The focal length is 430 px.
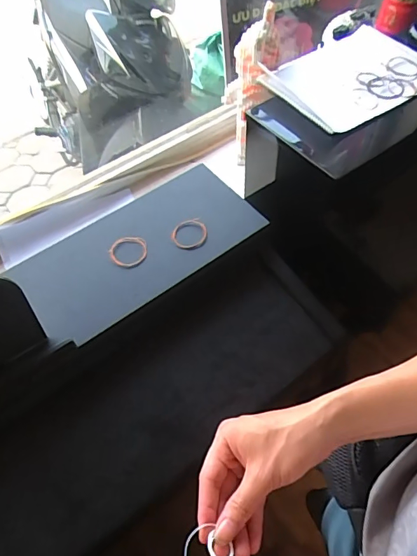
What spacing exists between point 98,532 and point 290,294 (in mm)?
454

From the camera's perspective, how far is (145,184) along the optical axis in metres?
1.105

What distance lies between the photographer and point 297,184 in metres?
0.978

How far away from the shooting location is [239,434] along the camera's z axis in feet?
1.234

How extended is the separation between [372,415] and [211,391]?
327 mm

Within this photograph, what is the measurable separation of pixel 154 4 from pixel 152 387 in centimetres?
175.5

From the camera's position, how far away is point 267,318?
0.706 meters

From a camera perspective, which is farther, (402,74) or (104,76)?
(104,76)

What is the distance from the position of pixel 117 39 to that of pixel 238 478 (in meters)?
1.797

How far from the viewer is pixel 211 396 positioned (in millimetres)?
668

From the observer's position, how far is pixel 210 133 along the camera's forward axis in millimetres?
1123

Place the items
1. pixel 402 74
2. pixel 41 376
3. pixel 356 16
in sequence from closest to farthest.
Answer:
pixel 41 376 → pixel 402 74 → pixel 356 16

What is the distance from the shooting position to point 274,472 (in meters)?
0.355

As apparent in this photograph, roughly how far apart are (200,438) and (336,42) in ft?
2.783

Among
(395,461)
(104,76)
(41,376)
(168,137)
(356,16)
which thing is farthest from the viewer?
(104,76)

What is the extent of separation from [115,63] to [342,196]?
1.314 meters

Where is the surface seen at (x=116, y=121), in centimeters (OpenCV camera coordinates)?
(-39.0, -66.3, 181.5)

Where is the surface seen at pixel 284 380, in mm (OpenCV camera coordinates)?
(121, 163, 681)

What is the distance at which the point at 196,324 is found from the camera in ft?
2.240

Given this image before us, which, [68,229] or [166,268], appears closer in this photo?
[166,268]

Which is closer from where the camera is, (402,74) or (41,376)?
(41,376)

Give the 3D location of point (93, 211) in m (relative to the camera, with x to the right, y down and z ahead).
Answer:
(-0.276, -0.160, 1.029)

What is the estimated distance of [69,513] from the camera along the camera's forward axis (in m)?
0.578
